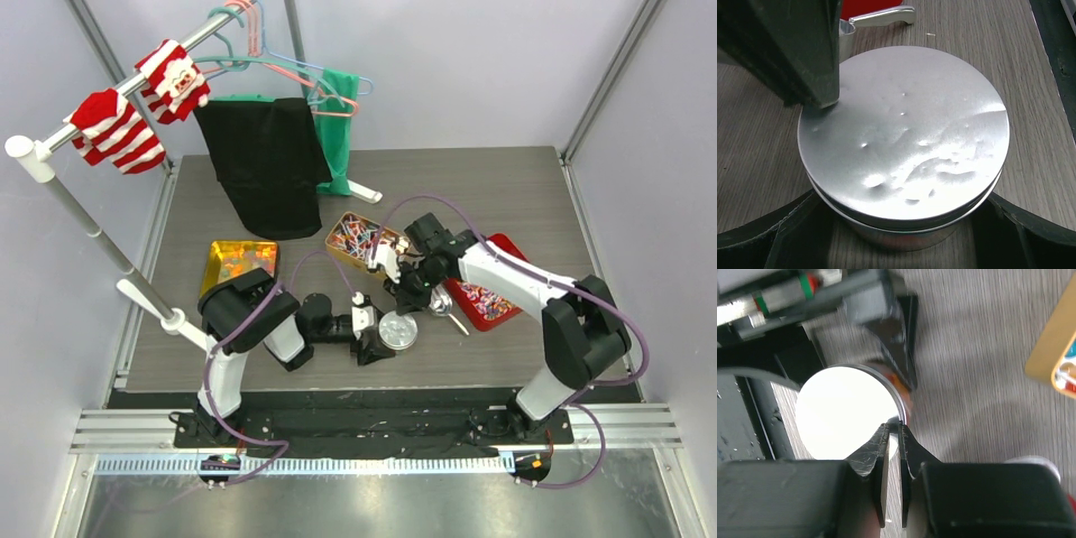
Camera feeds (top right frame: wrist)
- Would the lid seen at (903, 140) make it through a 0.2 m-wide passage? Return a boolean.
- true
